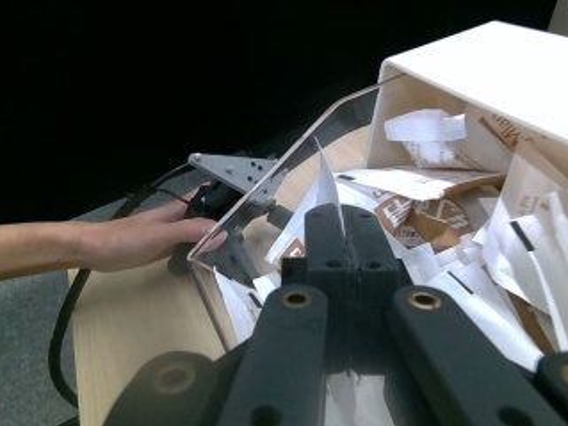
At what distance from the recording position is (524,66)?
0.446ft

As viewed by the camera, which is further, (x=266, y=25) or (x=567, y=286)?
(x=266, y=25)

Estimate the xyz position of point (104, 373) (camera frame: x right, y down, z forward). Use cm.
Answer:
(-16.6, 14.9, 36.6)

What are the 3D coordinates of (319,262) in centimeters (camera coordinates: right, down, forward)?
(0.8, 1.0, 8.1)

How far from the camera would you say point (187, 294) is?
16.42 inches

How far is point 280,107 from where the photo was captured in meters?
0.799

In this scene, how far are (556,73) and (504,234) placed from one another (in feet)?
0.203

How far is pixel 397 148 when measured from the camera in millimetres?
179

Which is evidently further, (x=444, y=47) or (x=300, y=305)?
(x=444, y=47)

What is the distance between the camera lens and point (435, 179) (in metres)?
0.148

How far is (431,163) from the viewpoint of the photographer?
16.0 cm

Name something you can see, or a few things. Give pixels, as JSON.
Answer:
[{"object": "white sachet", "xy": [324, 191]}]

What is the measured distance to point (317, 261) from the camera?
0.268 ft

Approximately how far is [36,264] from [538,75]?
39.8cm

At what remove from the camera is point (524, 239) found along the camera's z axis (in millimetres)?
112

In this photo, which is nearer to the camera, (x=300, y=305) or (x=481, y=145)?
(x=300, y=305)

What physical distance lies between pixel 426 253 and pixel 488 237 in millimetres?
21

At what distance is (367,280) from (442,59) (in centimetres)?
11.6
